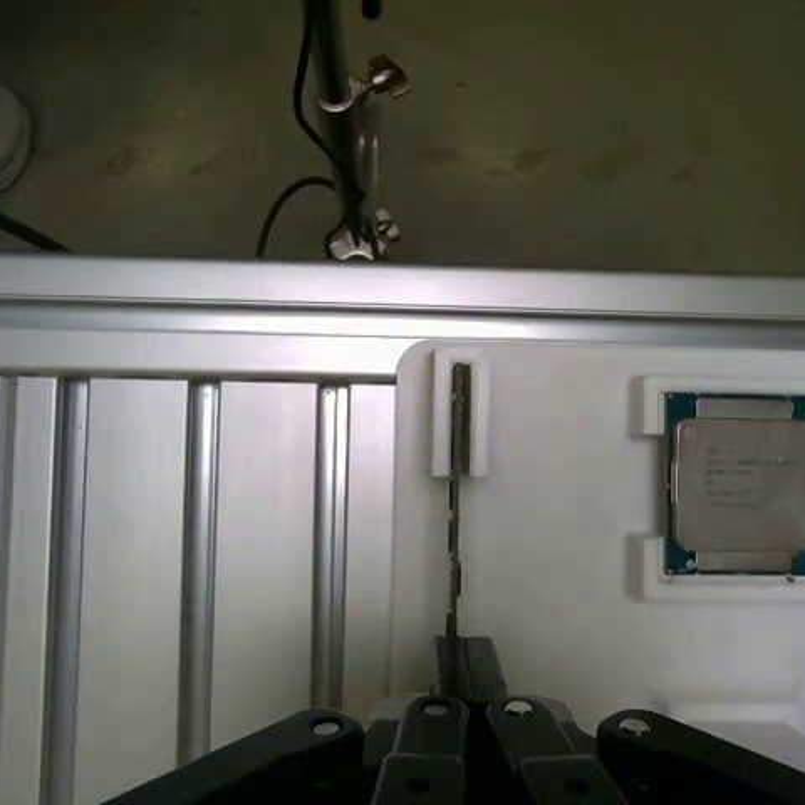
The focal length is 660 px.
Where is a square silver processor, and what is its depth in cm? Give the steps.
Position in the image: (745, 473)
Opposite edges: (744, 420), (744, 571)
Span in pixels = 571 − 420 = 151 px
Real span ≈ 4.3 cm
Distance from the camera = focal length × real span / span in pixels = 660 × 4.3 / 151 = 18.8 cm
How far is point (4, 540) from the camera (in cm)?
19.5
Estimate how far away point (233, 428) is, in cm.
20.1
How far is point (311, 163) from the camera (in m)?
1.068
